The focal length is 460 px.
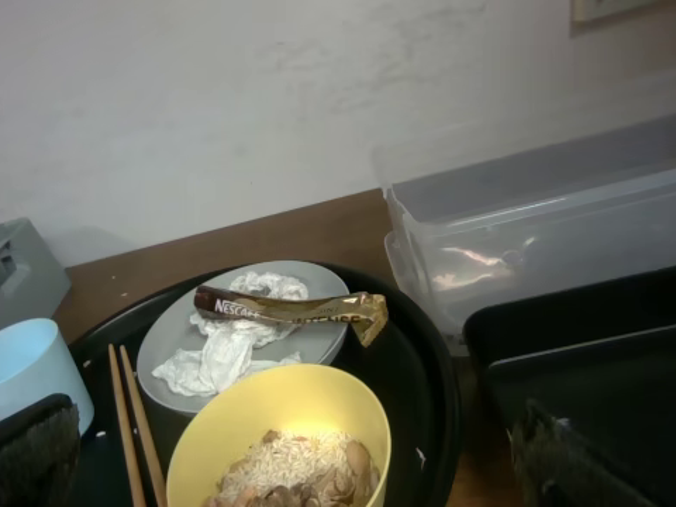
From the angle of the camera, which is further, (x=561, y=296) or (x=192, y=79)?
(x=192, y=79)

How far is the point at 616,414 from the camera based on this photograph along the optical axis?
0.889ft

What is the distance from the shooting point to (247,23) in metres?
0.52

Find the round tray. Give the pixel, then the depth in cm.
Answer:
(431,395), 30.4 cm

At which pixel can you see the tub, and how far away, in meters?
(565, 211), 0.286 meters

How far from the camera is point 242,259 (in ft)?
1.76

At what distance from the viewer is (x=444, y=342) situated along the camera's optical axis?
0.32 m

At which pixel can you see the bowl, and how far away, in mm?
[285, 421], 270 mm

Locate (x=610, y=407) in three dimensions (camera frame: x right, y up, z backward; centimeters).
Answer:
(15.4, -8.8, -27.5)

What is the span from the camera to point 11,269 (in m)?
0.48

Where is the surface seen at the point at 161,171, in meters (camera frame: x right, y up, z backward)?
(-0.234, 0.109, -0.584)

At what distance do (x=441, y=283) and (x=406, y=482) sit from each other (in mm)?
124

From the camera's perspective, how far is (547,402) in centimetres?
28.6

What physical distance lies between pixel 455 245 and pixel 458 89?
1.168 feet

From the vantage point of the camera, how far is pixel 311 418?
0.870ft

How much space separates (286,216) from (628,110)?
38.7 centimetres

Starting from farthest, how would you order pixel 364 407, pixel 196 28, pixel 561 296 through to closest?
pixel 196 28, pixel 561 296, pixel 364 407

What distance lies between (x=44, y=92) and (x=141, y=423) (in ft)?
1.42

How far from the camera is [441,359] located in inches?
11.92

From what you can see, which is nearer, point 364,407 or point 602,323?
point 364,407
